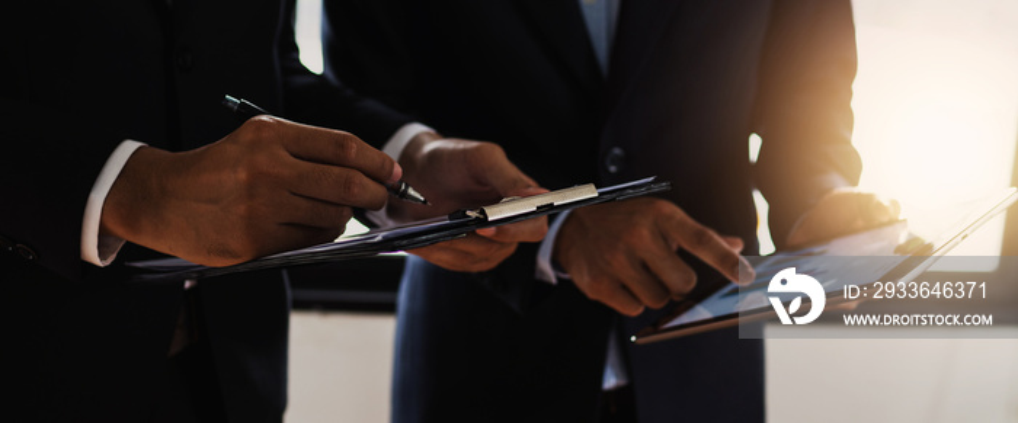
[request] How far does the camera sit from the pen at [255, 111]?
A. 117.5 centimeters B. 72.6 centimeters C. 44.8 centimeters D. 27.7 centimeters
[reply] C
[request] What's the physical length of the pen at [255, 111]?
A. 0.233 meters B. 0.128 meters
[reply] B
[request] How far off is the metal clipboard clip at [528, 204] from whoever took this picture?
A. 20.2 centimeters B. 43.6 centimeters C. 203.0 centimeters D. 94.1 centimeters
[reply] B
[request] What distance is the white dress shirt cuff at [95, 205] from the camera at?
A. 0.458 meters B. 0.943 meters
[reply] A
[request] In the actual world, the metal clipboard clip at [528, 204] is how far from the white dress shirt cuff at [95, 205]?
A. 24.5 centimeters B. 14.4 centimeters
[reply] A
